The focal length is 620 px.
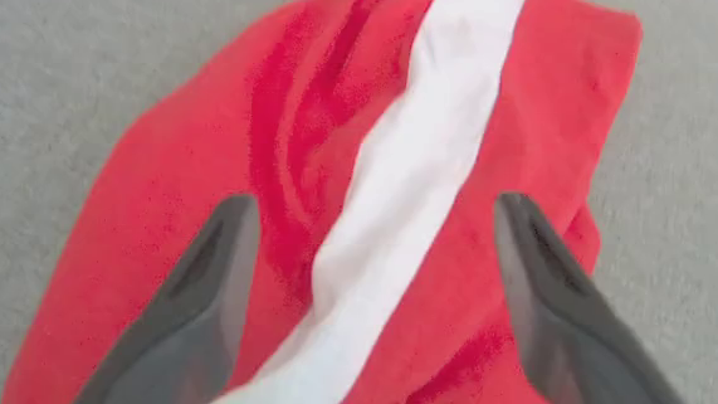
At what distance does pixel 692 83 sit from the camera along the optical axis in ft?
1.024

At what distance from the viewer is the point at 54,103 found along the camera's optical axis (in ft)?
0.736

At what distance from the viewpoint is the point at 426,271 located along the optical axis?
6.45 inches

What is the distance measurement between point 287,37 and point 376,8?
4.2cm

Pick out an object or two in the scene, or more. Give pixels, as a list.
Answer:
- garment [328, 120]

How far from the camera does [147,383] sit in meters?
0.073

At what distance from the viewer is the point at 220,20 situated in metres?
0.258

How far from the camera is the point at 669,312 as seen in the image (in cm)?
23.9

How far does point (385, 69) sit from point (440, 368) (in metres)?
0.110

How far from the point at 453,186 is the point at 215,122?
0.076m

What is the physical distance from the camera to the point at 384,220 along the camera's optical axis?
170mm

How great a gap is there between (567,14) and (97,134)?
0.211 metres

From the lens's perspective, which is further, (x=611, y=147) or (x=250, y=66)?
(x=611, y=147)

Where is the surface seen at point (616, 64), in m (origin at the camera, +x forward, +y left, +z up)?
(0.271, -0.114, 0.061)

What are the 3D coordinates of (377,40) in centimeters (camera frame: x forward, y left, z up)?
(22.6, -0.7, 6.0)

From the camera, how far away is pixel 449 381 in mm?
170

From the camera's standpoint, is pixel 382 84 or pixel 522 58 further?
pixel 522 58

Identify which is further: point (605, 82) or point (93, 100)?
point (605, 82)
